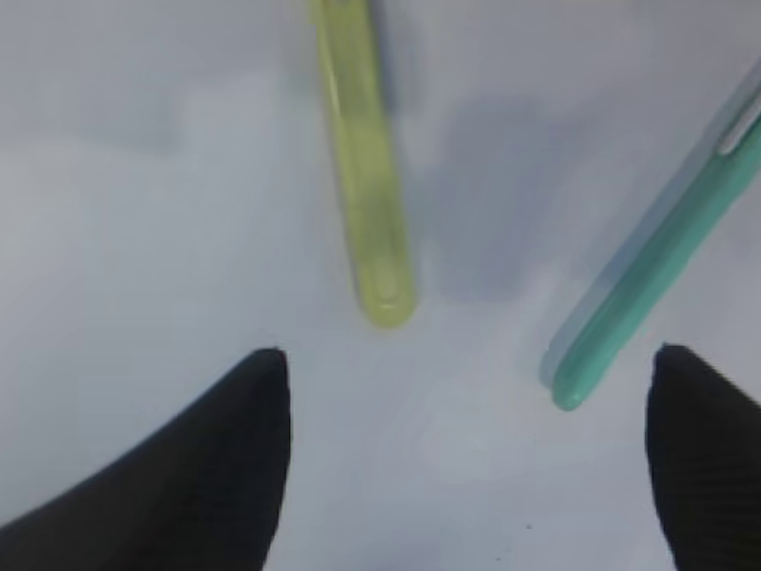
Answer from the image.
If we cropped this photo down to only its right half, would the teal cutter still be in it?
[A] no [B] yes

[B] yes

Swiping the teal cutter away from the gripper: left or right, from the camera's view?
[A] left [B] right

[B] right

